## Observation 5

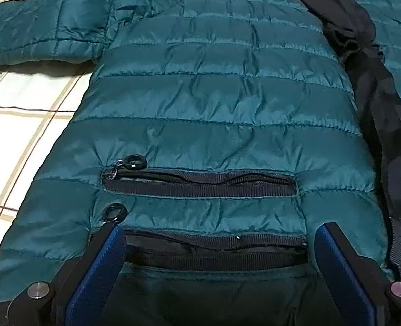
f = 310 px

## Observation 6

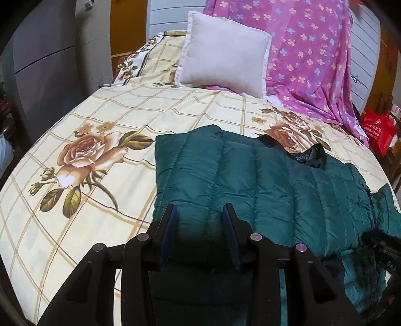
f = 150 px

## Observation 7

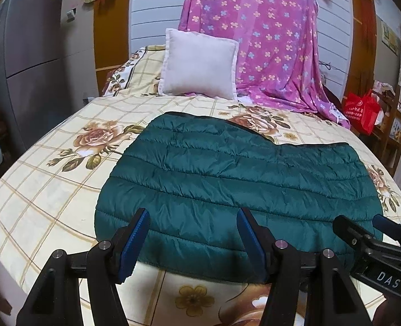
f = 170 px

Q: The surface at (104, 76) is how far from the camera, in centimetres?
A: It's roughly 112.8 centimetres from the lens.
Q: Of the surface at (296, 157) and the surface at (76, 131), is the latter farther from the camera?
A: Yes.
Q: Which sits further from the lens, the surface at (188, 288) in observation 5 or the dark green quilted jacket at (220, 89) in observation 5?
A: The dark green quilted jacket at (220, 89) in observation 5 is further.
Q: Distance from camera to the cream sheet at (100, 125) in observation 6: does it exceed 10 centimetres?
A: Yes.
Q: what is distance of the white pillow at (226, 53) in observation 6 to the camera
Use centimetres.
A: Depth: 50.0 centimetres.
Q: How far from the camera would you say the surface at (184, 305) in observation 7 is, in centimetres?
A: I'd estimate 15.1 centimetres.
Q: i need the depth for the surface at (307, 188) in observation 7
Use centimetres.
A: About 19.3 centimetres.
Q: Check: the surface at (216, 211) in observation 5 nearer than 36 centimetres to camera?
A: Yes.
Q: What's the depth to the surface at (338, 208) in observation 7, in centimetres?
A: The camera is 17.5 centimetres from the surface at (338, 208) in observation 7.
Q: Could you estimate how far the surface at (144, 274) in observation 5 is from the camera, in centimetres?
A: Roughly 14.3 centimetres.
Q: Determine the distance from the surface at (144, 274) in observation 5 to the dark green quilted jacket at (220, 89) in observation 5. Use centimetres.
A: I get 13.6 centimetres.
